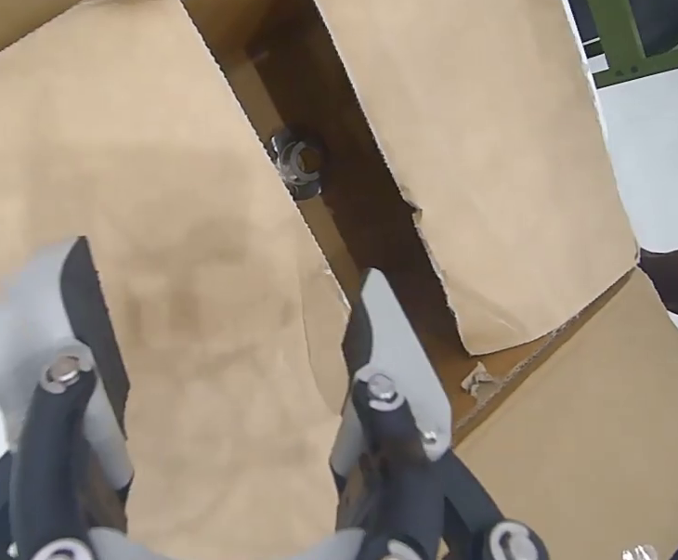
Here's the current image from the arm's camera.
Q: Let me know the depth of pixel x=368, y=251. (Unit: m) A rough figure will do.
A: 0.37
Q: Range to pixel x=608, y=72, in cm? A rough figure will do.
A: 86
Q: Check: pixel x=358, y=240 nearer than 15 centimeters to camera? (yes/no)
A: No
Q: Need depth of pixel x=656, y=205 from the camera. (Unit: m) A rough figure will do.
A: 1.71
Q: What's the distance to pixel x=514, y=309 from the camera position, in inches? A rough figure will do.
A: 10
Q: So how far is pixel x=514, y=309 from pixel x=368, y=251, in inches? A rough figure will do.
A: 6
